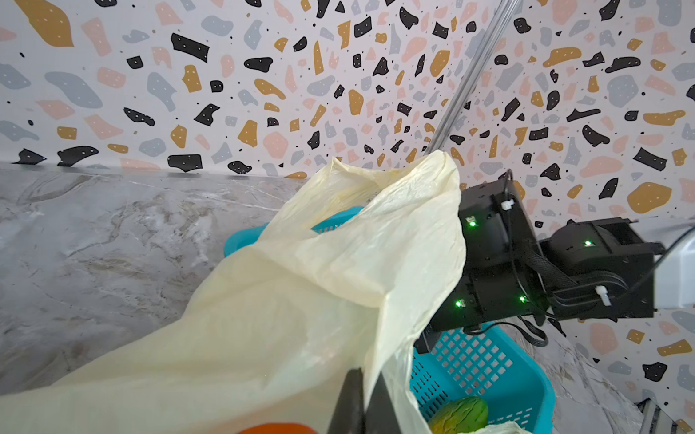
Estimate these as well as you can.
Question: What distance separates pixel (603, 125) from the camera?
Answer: 62.5 cm

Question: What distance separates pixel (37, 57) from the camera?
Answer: 42.1 cm

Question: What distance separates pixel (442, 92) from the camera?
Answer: 82.6 cm

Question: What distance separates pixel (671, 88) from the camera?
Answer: 54.3 cm

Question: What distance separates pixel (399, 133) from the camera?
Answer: 83.8 cm

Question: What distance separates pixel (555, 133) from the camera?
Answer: 69.2 cm

